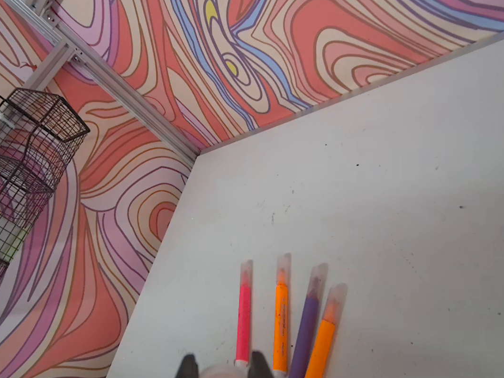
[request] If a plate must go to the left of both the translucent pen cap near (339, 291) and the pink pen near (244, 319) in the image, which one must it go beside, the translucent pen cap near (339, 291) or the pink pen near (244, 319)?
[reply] the pink pen
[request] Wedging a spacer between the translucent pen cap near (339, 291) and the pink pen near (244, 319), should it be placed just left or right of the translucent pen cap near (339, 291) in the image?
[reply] left
